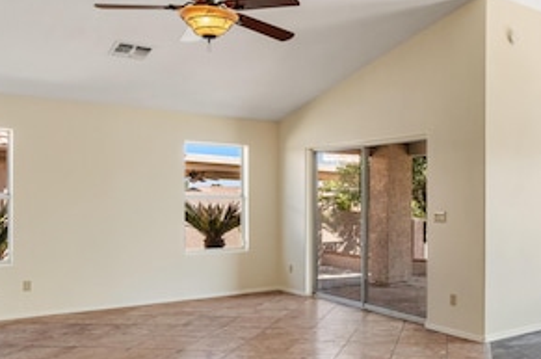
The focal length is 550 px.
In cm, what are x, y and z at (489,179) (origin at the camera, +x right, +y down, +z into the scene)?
(216, -1, 513)

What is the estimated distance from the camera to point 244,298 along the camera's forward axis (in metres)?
8.13

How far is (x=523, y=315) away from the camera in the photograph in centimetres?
528

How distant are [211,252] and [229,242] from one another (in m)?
0.40

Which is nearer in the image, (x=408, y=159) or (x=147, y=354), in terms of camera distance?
(x=147, y=354)

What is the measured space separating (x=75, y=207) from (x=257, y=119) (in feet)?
9.28

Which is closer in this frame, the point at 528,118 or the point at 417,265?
the point at 528,118

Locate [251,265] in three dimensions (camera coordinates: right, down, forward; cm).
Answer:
(-24, 135, 867)

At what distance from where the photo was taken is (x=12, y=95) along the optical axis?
7422 mm

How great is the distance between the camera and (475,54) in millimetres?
5240

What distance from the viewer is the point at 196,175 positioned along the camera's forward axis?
848 cm

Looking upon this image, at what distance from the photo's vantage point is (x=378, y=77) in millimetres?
6713

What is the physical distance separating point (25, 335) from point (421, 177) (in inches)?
212

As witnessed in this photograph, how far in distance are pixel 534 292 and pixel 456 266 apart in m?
0.95

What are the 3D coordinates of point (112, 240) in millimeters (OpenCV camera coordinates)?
(-1974, 842, 7729)

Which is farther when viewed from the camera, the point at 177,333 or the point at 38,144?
the point at 38,144

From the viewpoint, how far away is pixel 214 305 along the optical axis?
762 centimetres

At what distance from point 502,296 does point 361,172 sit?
2686 mm

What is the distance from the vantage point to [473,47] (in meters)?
5.27

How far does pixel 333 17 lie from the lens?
5.64m

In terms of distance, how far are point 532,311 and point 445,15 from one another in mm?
3261
